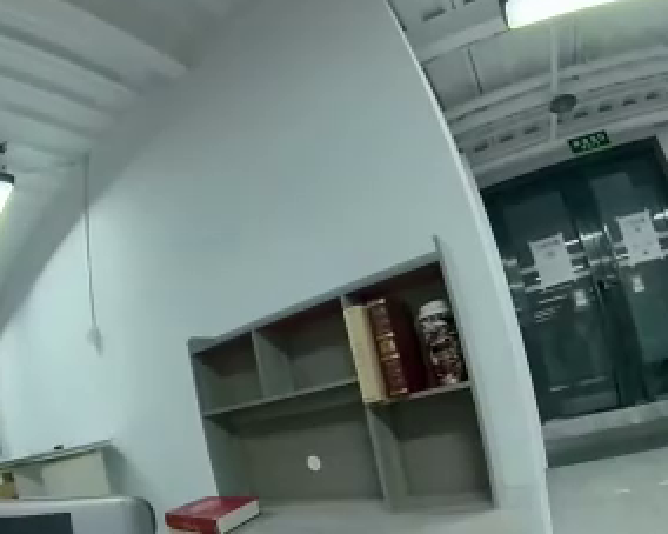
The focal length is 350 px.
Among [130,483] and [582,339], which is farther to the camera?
[582,339]

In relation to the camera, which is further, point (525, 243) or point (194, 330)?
point (525, 243)

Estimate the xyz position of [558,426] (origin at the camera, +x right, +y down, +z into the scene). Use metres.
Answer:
(1.930, 1.260, 2.476)

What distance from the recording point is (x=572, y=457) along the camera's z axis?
2.245 metres

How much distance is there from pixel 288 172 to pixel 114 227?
116.7 cm

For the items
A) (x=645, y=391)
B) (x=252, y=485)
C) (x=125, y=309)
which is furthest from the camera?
(x=645, y=391)

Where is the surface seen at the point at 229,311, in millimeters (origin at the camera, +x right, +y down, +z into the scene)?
(-366, 146, 1220)

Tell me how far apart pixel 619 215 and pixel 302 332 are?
3.193 metres

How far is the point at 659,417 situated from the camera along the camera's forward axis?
6.761 feet

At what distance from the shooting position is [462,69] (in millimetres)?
2204

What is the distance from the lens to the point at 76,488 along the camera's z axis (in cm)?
114.1

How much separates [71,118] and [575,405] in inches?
166.21

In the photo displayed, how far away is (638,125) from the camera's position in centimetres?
243.4

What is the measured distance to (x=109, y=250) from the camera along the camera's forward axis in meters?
1.774

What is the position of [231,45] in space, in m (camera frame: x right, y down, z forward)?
(-0.446, -1.001, 1.537)

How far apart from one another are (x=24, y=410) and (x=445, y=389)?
359.1 centimetres

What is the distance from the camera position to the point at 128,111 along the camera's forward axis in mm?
1961

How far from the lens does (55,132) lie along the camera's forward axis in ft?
6.370

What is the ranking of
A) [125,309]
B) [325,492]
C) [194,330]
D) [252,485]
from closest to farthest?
[325,492], [252,485], [194,330], [125,309]

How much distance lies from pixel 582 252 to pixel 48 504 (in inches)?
140.77

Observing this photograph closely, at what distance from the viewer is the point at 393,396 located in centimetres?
70.9

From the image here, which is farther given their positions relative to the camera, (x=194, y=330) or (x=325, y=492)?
(x=194, y=330)

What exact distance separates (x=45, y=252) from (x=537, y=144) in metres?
4.019
